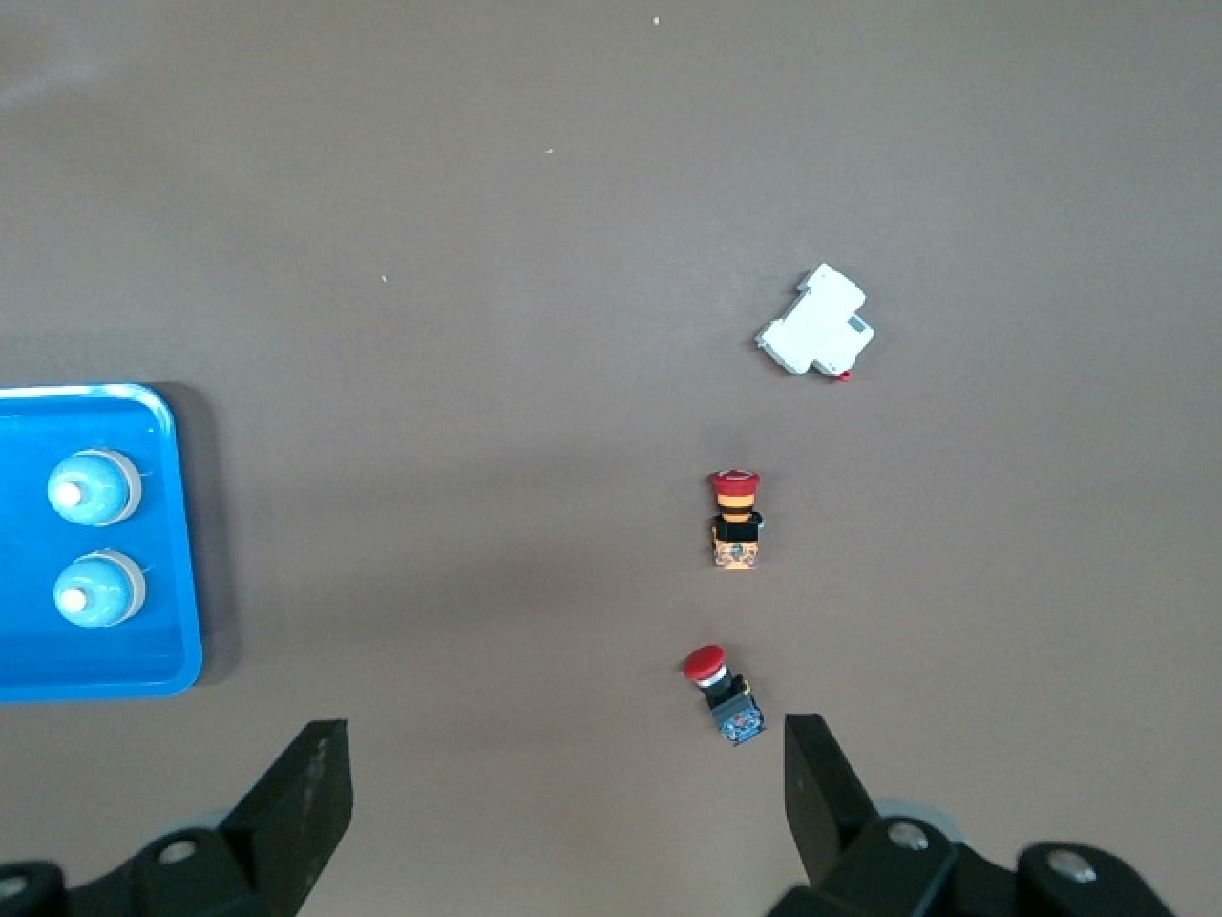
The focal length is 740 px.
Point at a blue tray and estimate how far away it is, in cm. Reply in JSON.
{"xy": [142, 658], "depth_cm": 64.2}
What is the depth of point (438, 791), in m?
0.658
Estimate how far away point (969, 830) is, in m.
0.653
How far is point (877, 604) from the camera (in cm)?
62.7
